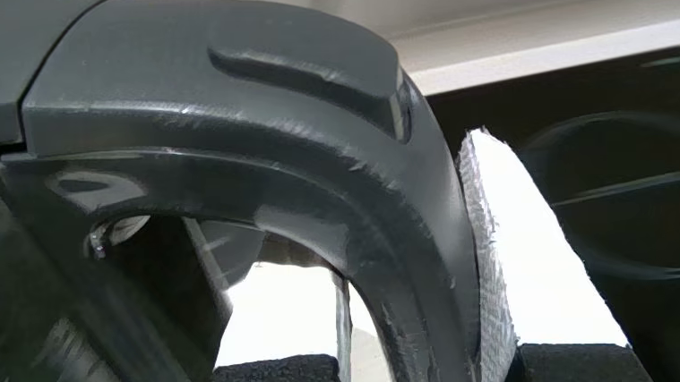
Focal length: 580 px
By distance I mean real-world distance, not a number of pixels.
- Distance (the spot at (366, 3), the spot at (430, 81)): 108 mm.
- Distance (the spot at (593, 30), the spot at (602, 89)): 92 mm.
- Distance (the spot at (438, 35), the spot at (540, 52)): 116 mm.
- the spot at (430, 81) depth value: 637 mm.
